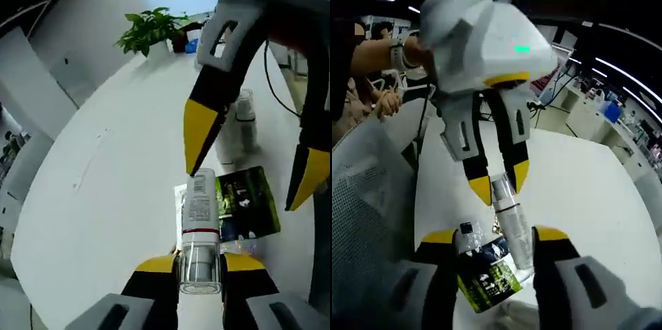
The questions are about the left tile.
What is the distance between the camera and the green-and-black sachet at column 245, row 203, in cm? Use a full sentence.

The camera sees the green-and-black sachet at column 245, row 203 at a depth of 23.6 cm.

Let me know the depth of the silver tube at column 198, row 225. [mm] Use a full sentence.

Measured from the camera, the silver tube at column 198, row 225 is 121 mm away.

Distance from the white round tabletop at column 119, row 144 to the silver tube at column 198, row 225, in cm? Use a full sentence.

The direct distance between the silver tube at column 198, row 225 and the white round tabletop at column 119, row 144 works out to 42.0 cm.

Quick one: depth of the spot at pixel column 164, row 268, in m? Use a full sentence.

The camera sees the spot at pixel column 164, row 268 at a depth of 0.082 m.

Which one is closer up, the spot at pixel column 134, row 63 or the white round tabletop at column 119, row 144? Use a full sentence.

In the depth comparison of the spot at pixel column 134, row 63 and the white round tabletop at column 119, row 144, the closer one is the white round tabletop at column 119, row 144.

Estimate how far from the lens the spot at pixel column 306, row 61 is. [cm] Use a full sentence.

The spot at pixel column 306, row 61 is at a depth of 117.3 cm.

